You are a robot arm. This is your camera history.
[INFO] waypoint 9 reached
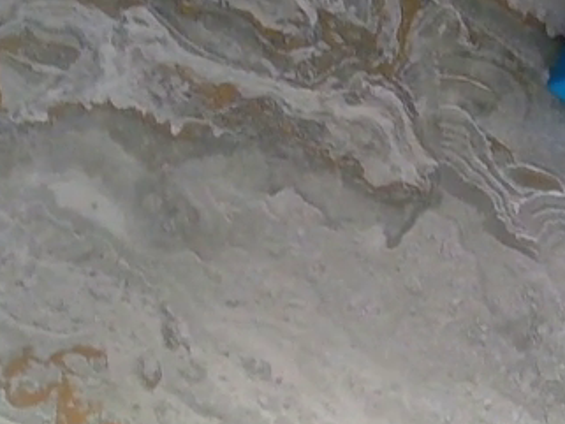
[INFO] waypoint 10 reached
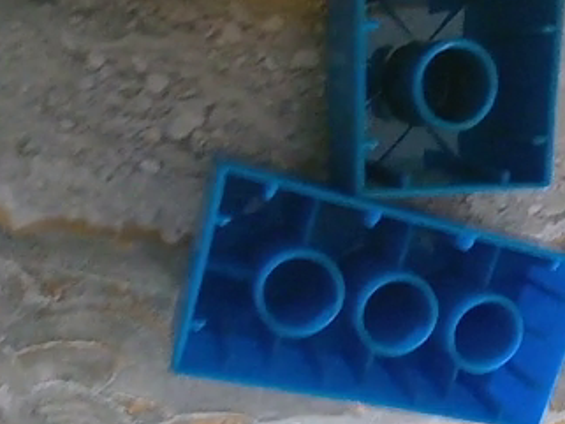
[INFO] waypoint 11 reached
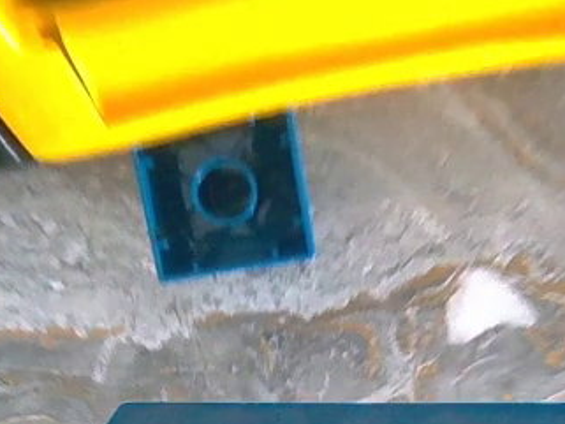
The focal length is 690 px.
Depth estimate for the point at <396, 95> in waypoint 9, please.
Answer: 16.6cm
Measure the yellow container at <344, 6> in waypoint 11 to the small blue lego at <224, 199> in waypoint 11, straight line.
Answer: 4.6cm
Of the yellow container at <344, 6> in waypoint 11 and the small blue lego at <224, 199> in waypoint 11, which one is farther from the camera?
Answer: the small blue lego
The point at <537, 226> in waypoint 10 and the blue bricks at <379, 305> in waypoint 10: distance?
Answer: 4.2cm
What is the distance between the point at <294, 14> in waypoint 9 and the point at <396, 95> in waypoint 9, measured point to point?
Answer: 3.0cm
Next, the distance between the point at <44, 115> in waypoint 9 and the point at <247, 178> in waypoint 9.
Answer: 4.3cm
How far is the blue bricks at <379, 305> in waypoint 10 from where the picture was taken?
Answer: 11.1cm
